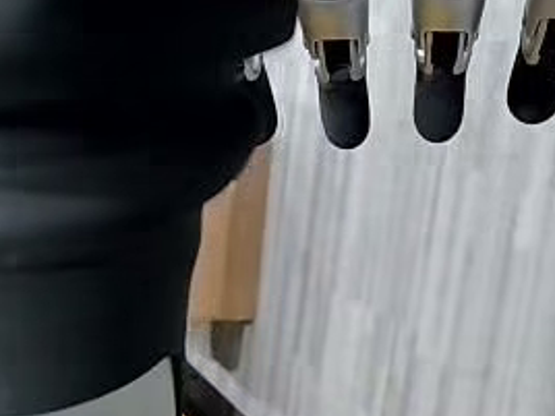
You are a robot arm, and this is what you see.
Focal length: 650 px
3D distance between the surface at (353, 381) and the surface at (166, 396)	82 centimeters
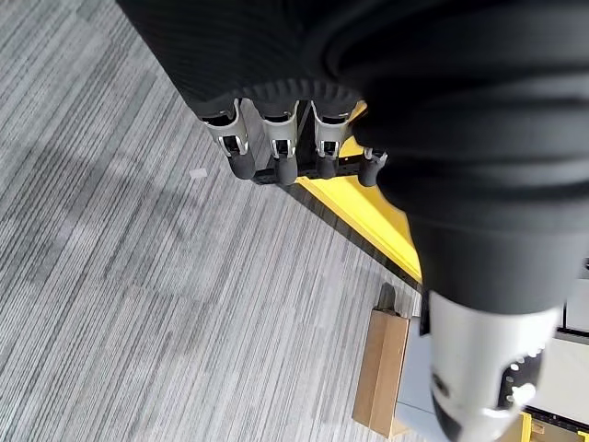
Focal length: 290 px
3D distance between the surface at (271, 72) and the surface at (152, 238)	52 centimeters
